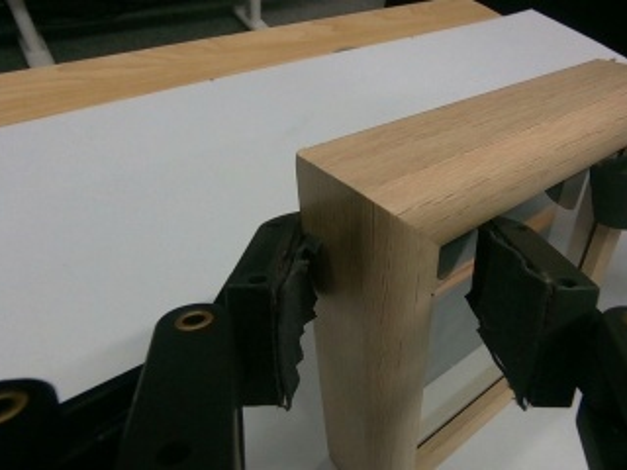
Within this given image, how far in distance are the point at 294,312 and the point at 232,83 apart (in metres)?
0.270

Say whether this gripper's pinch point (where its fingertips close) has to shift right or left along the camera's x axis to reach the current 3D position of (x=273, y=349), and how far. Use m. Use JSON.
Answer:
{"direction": "left", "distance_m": 0.027}

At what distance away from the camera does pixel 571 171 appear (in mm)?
97

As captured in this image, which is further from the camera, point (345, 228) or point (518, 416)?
point (518, 416)

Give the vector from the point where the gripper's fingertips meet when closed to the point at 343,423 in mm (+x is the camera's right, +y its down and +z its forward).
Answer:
(-12, 44, 4)

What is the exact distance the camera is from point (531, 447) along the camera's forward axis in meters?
0.162

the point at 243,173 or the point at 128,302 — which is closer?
the point at 128,302

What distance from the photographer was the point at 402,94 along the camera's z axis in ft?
1.072

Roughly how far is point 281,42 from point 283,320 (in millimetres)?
384

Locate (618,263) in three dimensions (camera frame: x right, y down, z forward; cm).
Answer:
(17.7, 1.7, 23.0)

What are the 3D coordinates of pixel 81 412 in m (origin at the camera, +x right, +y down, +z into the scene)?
(-0.033, 0.026, 0.065)

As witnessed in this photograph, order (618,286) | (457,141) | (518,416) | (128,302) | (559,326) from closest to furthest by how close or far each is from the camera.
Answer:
1. (559,326)
2. (457,141)
3. (518,416)
4. (128,302)
5. (618,286)

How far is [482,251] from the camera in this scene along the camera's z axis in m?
0.085

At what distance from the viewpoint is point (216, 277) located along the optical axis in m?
0.205

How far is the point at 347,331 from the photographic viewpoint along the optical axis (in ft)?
0.305

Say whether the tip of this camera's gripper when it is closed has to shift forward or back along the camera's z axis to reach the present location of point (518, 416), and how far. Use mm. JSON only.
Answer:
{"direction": "forward", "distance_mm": 58}

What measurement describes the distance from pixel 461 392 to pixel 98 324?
0.483 feet

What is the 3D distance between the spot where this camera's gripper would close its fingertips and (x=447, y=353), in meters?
0.030

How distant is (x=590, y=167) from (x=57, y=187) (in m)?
0.245

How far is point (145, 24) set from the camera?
65.72 inches

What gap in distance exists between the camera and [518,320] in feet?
0.240

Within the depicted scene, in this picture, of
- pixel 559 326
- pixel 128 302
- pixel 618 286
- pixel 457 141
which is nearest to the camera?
pixel 559 326

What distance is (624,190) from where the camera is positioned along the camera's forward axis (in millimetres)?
116

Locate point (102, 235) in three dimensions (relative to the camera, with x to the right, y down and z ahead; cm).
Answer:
(-10.1, 0.0, 21.6)

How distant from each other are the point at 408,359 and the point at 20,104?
331 mm

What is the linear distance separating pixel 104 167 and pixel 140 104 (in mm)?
63
